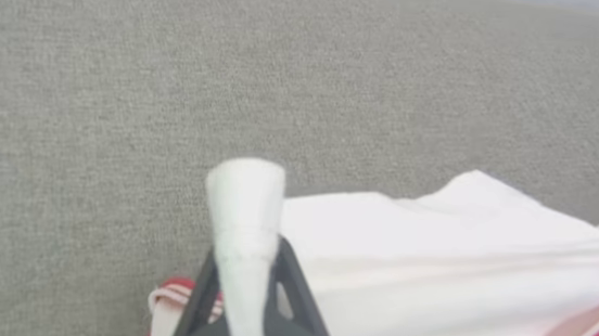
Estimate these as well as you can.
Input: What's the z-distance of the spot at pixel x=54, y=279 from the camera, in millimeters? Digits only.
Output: 186
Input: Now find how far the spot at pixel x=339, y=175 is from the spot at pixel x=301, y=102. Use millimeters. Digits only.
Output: 45
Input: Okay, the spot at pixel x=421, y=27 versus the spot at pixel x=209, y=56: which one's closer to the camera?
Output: spot at pixel x=209, y=56
